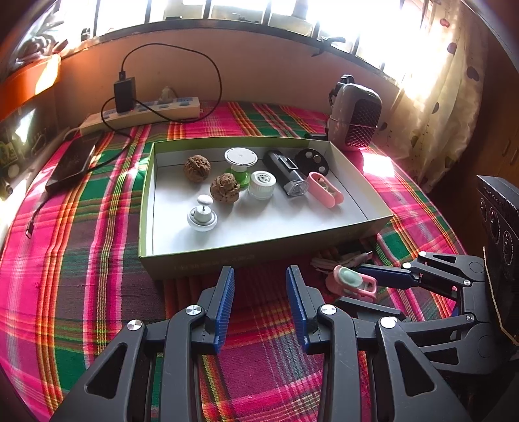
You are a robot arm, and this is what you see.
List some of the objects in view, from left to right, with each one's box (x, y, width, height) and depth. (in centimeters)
white power strip: [79, 97, 121, 38]; 30.7 cm
black power adapter: [114, 71, 22, 43]; 24.5 cm
brown walnut: [183, 155, 28, 28]; 19.1 cm
white knobbed lid: [187, 194, 31, 37]; 15.7 cm
brown walnut: [210, 173, 30, 30]; 17.6 cm
white knobbed lid: [248, 170, 28, 30]; 19.6 cm
black round object: [295, 148, 34, 28]; 24.3 cm

